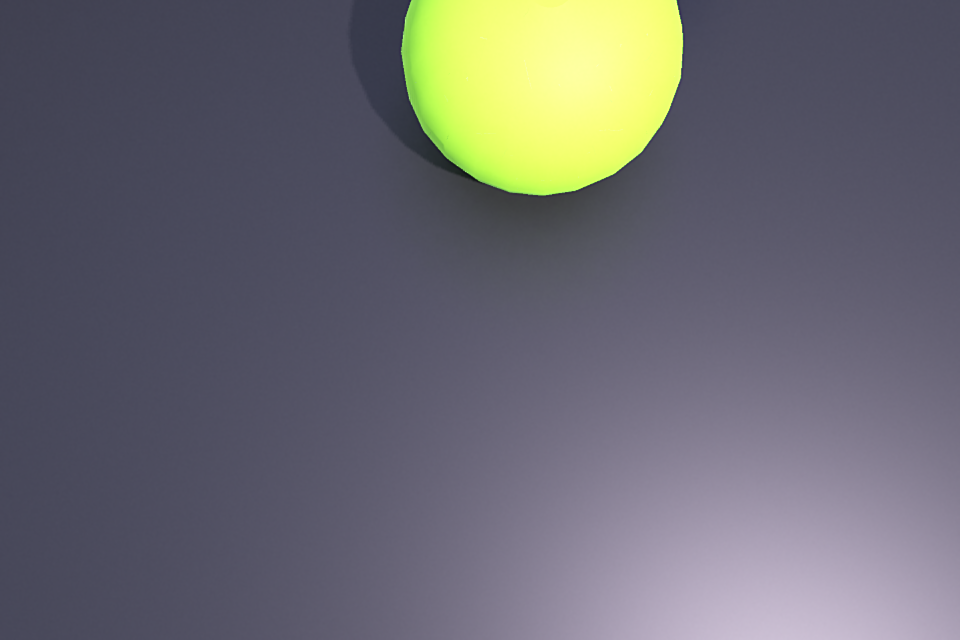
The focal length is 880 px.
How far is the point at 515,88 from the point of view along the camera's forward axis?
0.226 meters

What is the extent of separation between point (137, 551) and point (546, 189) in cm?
16.9

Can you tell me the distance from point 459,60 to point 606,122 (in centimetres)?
4.2

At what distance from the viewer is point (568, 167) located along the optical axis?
24.3cm

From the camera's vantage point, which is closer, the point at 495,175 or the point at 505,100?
the point at 505,100

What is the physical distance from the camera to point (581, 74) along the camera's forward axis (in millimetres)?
224

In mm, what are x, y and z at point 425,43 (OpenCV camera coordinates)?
(-15, -74, 236)

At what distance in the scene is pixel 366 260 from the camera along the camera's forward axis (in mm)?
289

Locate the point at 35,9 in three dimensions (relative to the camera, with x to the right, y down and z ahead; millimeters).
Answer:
(-155, -108, 305)

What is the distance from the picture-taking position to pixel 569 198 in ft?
0.957

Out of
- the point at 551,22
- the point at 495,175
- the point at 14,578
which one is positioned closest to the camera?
the point at 551,22

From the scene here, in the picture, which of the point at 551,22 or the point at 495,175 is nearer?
the point at 551,22

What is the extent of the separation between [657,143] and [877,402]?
11.0cm

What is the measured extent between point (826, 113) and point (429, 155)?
0.135m

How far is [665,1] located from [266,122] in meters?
0.138

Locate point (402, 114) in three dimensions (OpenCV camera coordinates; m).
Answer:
(-0.026, -0.070, 0.297)

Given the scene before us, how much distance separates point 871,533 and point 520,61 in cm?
18.0

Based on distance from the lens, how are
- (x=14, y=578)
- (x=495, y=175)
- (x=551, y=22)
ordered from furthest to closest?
(x=14, y=578), (x=495, y=175), (x=551, y=22)

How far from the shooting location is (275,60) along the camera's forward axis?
301 mm

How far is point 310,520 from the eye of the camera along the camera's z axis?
0.275 m

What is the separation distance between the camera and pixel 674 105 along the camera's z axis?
297 mm

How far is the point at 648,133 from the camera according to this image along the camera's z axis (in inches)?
9.76

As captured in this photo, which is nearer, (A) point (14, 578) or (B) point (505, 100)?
(B) point (505, 100)
